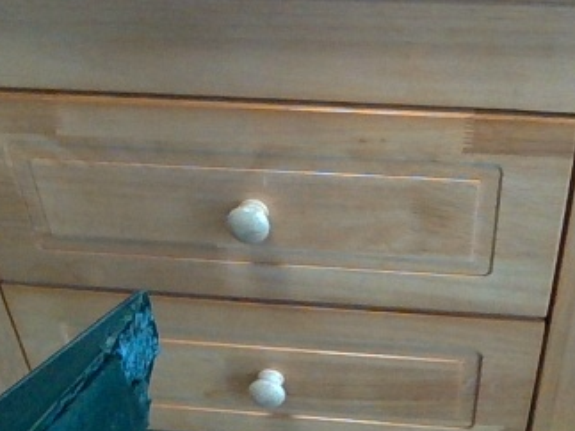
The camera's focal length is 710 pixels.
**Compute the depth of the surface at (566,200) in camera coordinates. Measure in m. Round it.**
The depth is 0.40 m.

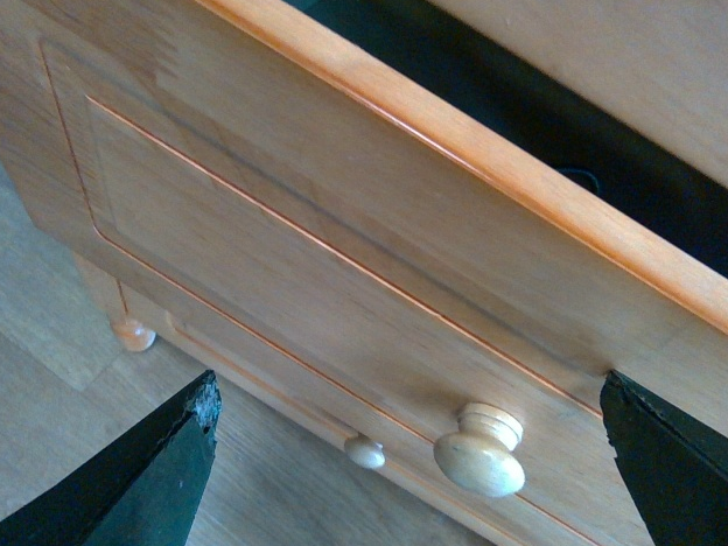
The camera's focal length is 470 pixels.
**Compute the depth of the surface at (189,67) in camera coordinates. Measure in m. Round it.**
The depth is 0.09 m.

